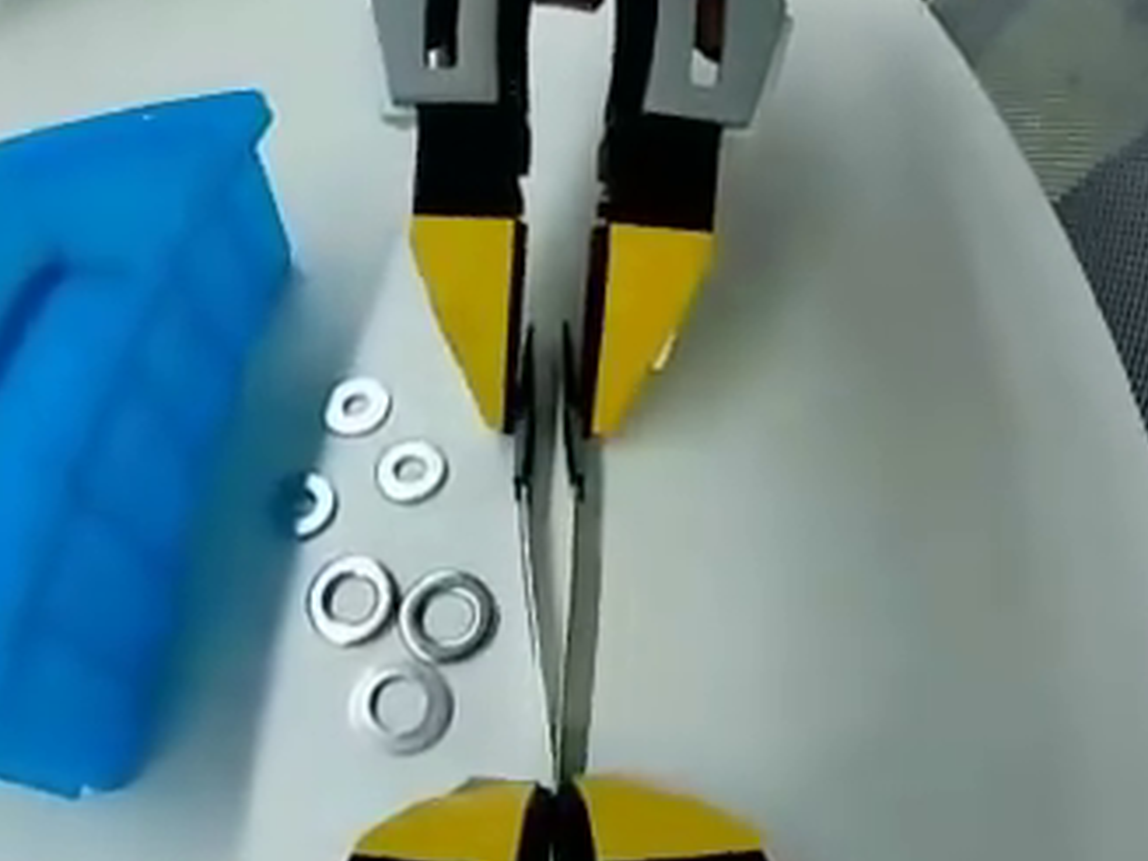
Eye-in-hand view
how wide the washer at (446,586) is (centimetres)?
2
